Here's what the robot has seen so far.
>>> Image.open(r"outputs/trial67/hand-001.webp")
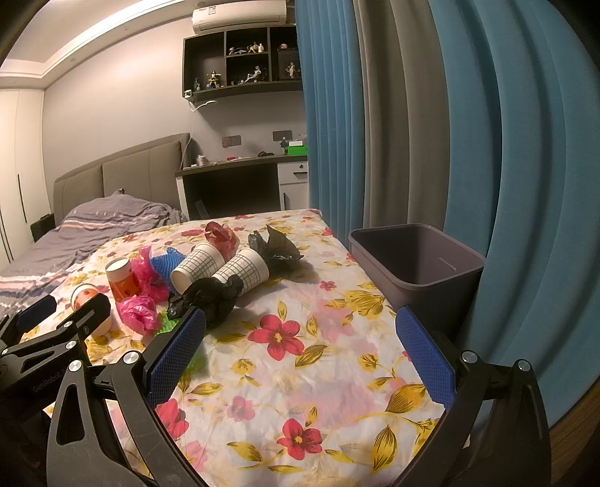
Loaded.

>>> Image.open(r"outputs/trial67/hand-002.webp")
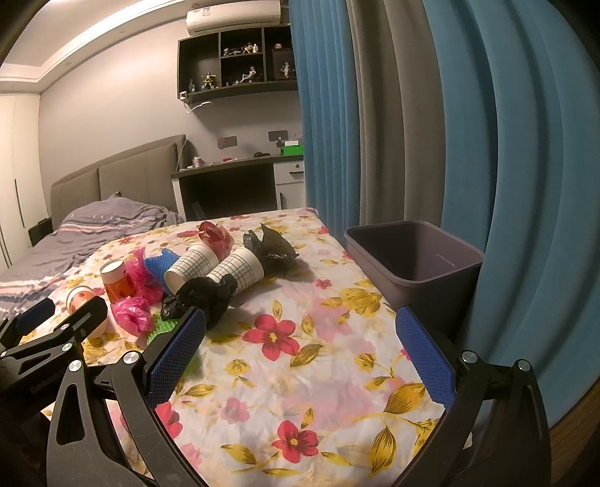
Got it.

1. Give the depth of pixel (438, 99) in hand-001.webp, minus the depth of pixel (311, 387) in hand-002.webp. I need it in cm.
15.9 centimetres
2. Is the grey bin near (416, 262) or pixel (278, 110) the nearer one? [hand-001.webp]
the grey bin near (416, 262)
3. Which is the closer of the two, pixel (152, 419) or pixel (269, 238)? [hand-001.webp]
pixel (152, 419)
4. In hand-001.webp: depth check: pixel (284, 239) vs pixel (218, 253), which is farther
pixel (284, 239)
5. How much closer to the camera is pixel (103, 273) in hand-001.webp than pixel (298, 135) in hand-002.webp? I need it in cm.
152.0 centimetres
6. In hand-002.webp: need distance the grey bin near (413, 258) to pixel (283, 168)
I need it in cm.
~117.7 centimetres
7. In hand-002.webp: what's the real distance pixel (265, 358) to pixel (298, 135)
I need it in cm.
~206.0 centimetres
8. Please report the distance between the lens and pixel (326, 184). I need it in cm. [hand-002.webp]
~104.7 centimetres
